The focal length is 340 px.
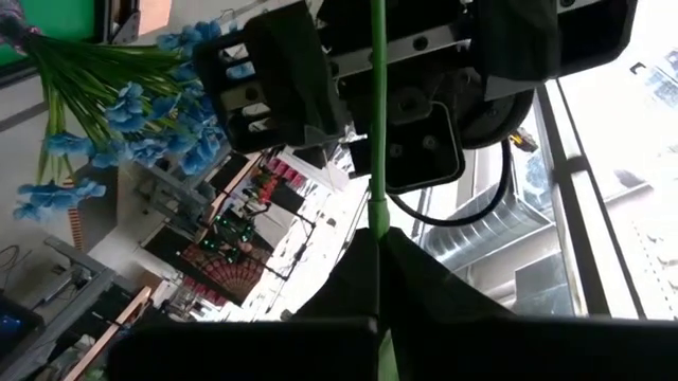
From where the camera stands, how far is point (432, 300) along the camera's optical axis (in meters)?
0.063

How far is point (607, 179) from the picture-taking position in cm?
208.2

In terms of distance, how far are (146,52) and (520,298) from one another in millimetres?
2041

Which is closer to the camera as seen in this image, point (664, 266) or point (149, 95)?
point (149, 95)

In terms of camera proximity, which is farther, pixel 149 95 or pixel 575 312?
pixel 575 312

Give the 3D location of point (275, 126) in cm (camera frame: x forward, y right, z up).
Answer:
(17.4, -3.2, 3.2)

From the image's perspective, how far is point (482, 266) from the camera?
10.389 feet

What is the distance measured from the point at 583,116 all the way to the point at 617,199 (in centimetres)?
55.1

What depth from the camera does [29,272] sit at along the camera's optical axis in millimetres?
2557

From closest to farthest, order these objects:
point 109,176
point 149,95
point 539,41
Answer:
1. point 539,41
2. point 149,95
3. point 109,176

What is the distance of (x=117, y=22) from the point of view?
22.72 inches

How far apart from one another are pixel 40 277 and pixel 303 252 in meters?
2.723

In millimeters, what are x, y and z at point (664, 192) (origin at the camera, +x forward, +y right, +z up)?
(1820, 1750, -16)

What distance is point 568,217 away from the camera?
1535 millimetres

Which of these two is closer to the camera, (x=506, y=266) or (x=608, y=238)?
(x=608, y=238)

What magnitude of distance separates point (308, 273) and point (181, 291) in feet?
5.199

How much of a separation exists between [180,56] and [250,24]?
21.0 centimetres

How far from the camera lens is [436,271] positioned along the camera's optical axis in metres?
0.074

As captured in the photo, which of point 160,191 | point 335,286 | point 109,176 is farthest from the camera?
point 160,191

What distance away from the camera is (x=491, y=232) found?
2.854 metres

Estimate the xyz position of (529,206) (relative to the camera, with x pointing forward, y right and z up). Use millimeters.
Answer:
(2511, 1407, -131)

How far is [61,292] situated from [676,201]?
13.293ft

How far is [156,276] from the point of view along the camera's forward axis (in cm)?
413.3
